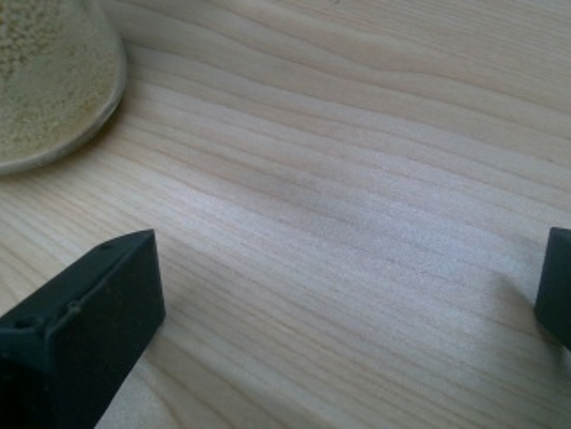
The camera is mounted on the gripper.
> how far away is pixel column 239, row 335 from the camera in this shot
12.3 cm.
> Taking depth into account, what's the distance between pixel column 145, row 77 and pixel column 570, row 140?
17.8 cm.
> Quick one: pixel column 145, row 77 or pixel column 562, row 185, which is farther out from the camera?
Pixel column 145, row 77.
